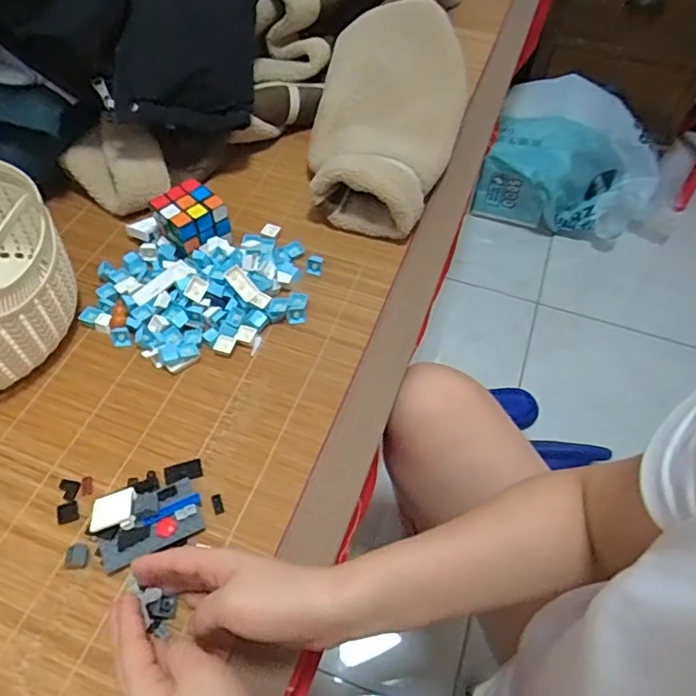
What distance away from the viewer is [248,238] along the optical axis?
0.63 m

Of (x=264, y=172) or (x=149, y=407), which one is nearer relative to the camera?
(x=149, y=407)

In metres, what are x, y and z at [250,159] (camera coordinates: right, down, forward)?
(-0.131, -0.254, 0.733)

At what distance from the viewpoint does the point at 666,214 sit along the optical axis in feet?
4.63

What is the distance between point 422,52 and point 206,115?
0.32 m

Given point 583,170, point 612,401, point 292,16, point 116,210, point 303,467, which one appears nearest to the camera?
point 303,467

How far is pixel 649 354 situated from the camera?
1162mm

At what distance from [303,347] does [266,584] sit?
260mm

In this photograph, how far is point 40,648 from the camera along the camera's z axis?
0.40 m

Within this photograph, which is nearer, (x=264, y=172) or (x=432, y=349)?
(x=264, y=172)

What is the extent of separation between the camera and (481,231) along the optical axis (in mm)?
1392

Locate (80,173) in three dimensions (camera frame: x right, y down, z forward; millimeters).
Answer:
(-325, -212, 661)

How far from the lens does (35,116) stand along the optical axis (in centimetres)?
61.6

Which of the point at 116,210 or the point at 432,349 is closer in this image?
the point at 116,210

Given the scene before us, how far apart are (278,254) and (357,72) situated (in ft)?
0.97

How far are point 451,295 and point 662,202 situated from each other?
0.66 m

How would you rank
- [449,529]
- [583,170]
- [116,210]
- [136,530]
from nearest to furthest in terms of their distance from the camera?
[449,529]
[136,530]
[116,210]
[583,170]

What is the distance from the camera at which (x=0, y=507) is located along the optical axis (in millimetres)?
458

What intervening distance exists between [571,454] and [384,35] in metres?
0.71

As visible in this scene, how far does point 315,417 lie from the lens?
1.676 ft

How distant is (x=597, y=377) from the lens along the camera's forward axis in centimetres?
107.9

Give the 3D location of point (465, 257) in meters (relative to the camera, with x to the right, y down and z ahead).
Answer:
(0.283, -0.218, 1.310)

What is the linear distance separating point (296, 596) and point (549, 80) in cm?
141.1
